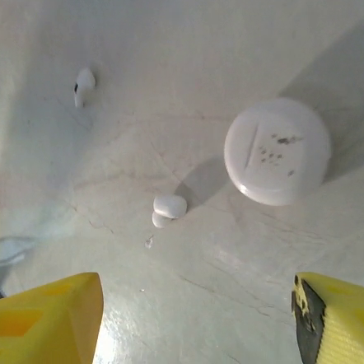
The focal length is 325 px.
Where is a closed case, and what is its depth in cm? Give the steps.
Location: (277, 151)
Endpoints: (230, 178), (324, 124)
Span in the image = √((324 - 230)² + (178 - 124)²) = 108 px
Actual span ≈ 4.8 cm
Distance = focal length × actual span / span in the image = 325 × 4.8 / 108 = 14.4 cm
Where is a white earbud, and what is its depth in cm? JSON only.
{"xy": [169, 206], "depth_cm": 19.0}
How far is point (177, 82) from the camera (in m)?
0.201
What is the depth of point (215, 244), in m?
0.185
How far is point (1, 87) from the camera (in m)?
0.363
